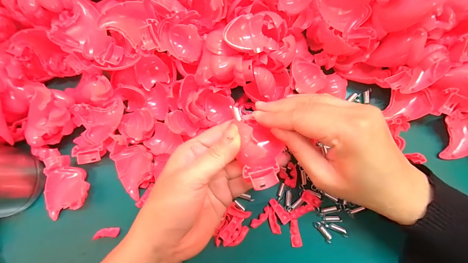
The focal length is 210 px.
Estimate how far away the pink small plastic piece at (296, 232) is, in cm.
24.3
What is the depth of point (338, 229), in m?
0.24
